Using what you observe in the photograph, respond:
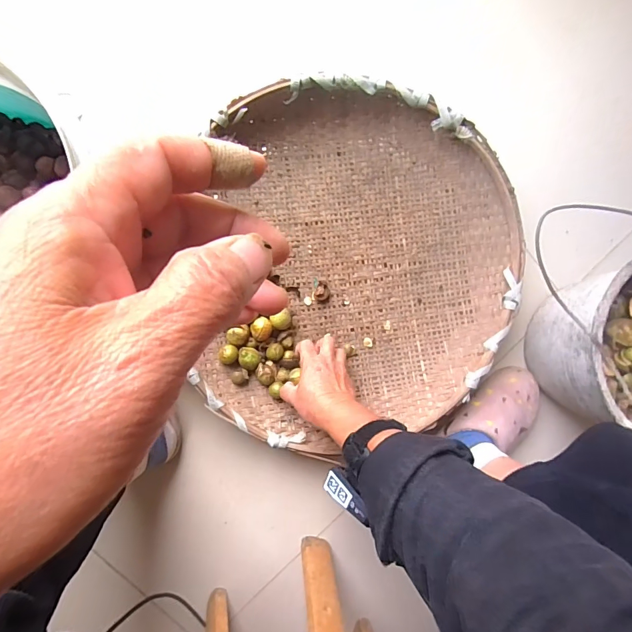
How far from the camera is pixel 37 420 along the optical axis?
2.90 inches

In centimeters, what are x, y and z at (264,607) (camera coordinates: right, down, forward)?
(-8.0, 45.2, 60.9)

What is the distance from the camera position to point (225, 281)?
10.1 centimetres

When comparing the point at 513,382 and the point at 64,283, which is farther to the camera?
the point at 513,382

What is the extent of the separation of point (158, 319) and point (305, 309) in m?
0.49

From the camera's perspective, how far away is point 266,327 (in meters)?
0.55

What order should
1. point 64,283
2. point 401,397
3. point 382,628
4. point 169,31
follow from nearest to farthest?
point 64,283 < point 401,397 < point 382,628 < point 169,31

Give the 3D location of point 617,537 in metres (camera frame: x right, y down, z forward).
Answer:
(0.232, 0.171, 0.304)

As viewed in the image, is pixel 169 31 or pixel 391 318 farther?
pixel 169 31

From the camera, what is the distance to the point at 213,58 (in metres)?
0.84

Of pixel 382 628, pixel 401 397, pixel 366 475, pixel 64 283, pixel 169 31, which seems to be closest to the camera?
pixel 64 283

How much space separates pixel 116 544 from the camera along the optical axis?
58.8cm

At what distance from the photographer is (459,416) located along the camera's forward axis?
59.7cm

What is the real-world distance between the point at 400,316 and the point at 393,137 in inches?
10.20

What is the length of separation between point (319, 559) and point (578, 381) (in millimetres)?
472

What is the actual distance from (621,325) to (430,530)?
19.03 inches

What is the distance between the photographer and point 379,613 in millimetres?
649

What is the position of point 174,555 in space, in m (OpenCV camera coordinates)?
(-0.209, 0.354, 0.581)

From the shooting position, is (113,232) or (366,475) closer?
(113,232)

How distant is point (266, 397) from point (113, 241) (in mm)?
481

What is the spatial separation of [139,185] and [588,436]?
1.753ft

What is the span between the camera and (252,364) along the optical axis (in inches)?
21.33

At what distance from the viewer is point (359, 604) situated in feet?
2.16
